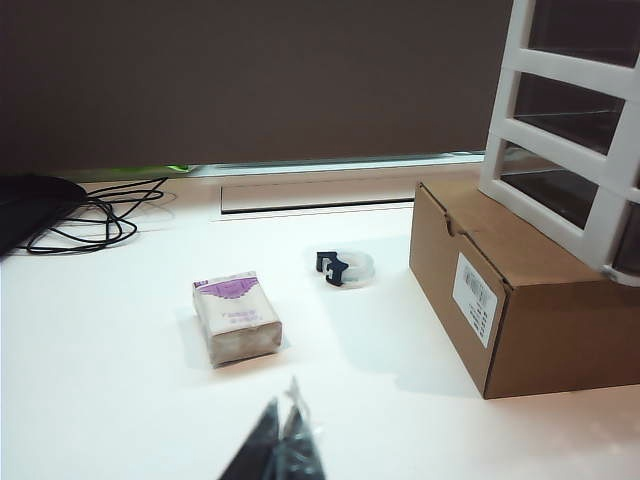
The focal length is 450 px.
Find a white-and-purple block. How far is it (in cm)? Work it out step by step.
Pixel: (237, 316)
Endpoints: (201, 326), (273, 308)
Span in pixels = sqrt((273 - 201)^2 + (326 - 308)^2) = 74 px
True span ≈ 5.2 cm
Distance from the camera = focal length * true span / span in pixels = 450 * 5.2 / 74 = 31.6 cm
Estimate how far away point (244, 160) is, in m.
0.67
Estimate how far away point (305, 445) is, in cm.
26.8
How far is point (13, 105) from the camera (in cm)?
58.3
